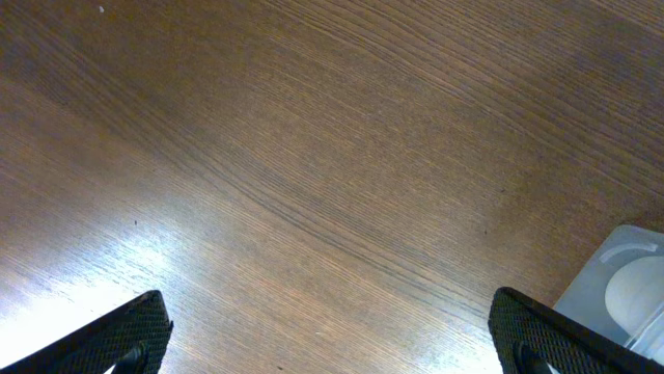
Depth of the table at <310, 156> from the viewer in inches? -> Estimated at 11.9 inches.
Who is nearer to the camera, the spot at pixel <42, 241> or the spot at pixel <99, 16>? -> The spot at pixel <99, 16>, I think.
If I'm looking through this camera, how far away is the spot at pixel <287, 237> in inches? -> Depth: 12.6 inches.
Estimate the camera's range to the spot at pixel <389, 136>. [inches] -> About 11.4 inches.
In three-dimensional space, how far apart are the table at <310, 156> and the spot at pixel <389, 136> in inches? -> It's about 2.8 inches.
What depth does the camera see the spot at pixel <492, 265> at in inches? -> Maybe 11.6 inches.
